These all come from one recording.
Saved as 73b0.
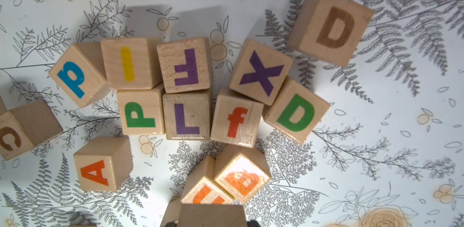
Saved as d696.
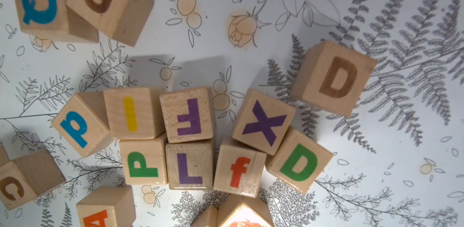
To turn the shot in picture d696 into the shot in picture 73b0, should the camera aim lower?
Yes

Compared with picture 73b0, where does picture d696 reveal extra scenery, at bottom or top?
Top

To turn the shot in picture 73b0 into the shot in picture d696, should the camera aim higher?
Yes

